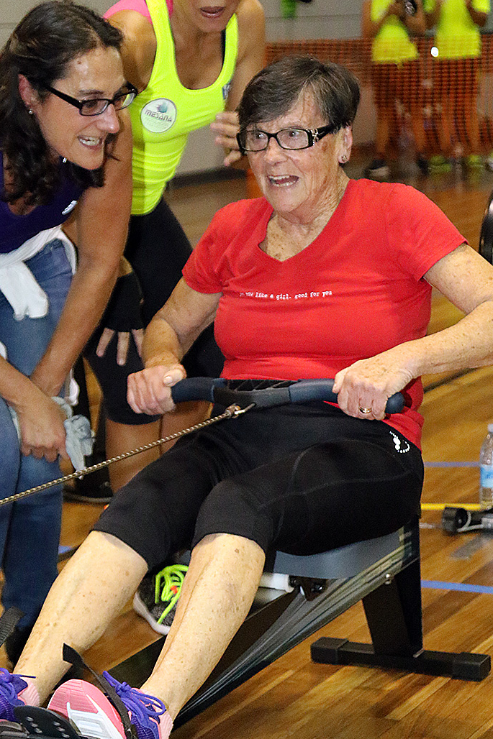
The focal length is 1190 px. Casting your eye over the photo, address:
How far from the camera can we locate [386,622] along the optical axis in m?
2.37

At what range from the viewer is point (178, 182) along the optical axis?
33.3ft

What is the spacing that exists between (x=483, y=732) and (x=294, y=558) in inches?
19.9

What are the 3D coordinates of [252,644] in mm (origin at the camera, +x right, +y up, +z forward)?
(11, -449, 1930)

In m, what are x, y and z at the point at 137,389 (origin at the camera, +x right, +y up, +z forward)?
(-0.20, -0.04, 2.19)

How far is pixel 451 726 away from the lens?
7.12ft

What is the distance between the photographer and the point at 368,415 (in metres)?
1.97

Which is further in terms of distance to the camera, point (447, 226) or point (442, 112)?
point (442, 112)

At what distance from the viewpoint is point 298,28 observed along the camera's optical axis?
36.2 ft

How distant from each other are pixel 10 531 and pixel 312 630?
0.72 metres

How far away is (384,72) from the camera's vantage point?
396 inches

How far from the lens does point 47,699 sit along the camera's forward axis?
1.70 meters

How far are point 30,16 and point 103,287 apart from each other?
0.55 meters

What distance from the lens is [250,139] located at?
2.15 metres

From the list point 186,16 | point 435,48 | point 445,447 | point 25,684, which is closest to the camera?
point 25,684

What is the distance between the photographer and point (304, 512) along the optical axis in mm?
1882

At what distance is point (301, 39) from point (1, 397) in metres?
9.17

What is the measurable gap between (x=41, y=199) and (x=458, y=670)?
4.03ft

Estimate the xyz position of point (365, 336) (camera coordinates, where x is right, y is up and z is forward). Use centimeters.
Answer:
(21, 6, 212)

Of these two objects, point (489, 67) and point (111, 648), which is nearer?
point (111, 648)

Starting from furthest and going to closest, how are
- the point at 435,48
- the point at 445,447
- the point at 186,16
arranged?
the point at 435,48
the point at 445,447
the point at 186,16

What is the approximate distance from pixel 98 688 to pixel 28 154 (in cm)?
104
